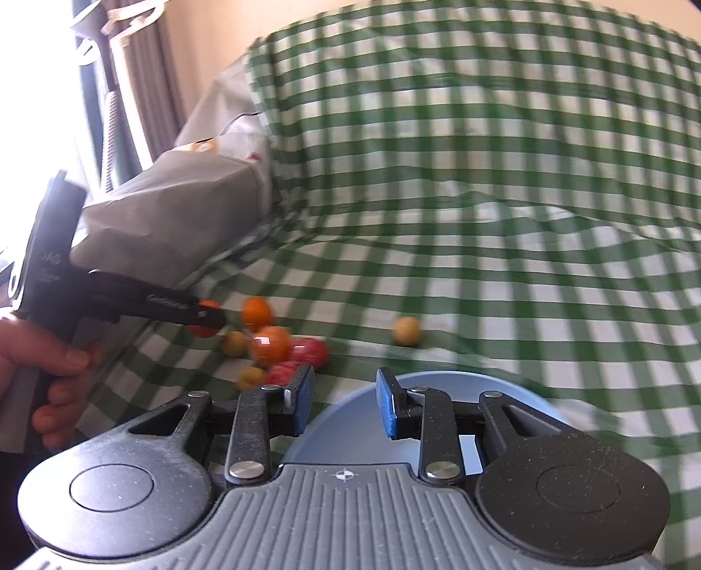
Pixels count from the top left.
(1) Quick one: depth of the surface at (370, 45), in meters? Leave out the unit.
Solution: 0.492
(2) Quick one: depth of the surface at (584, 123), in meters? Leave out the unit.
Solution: 0.409
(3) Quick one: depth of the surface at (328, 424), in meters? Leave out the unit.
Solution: 0.211
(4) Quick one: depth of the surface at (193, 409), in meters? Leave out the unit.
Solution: 0.079
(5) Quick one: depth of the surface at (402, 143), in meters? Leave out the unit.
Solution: 0.532
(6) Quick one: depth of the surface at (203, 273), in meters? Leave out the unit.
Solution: 0.398
